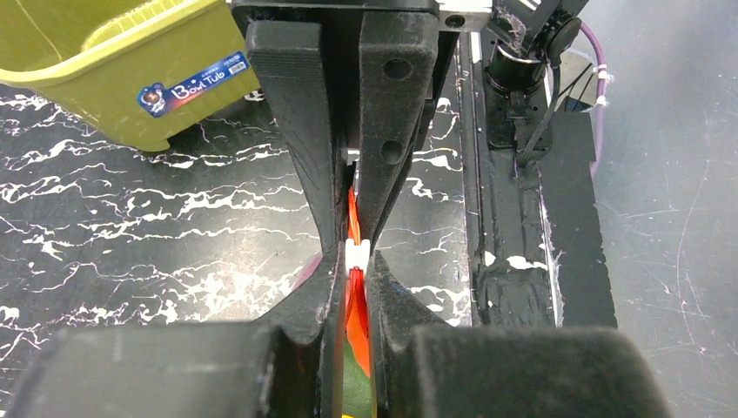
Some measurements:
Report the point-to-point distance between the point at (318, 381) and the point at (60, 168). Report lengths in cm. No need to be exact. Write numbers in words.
fifty-eight centimetres
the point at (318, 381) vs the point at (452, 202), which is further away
the point at (452, 202)
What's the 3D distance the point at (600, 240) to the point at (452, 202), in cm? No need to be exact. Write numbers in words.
fifteen centimetres
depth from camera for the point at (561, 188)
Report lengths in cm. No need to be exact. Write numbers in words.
forty centimetres
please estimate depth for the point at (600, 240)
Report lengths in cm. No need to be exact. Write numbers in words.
thirty-eight centimetres
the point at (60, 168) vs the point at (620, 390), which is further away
the point at (60, 168)
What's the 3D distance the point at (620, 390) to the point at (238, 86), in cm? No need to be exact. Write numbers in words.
forty-seven centimetres
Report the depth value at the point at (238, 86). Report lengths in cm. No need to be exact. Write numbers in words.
forty-four centimetres
